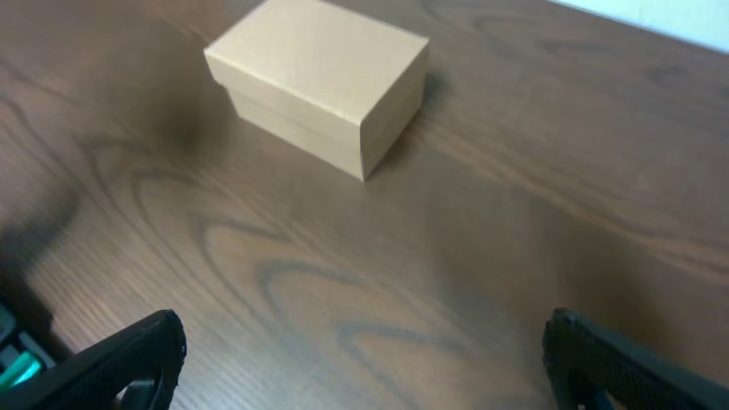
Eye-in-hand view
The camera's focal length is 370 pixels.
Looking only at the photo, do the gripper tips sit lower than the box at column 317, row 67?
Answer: Yep.
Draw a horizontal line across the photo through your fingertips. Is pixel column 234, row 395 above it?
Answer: Nope.
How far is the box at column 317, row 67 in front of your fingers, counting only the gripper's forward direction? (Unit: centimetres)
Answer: Close to 31.1 cm.
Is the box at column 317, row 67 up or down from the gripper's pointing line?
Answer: You'd move up.
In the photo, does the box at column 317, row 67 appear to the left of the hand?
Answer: Yep.
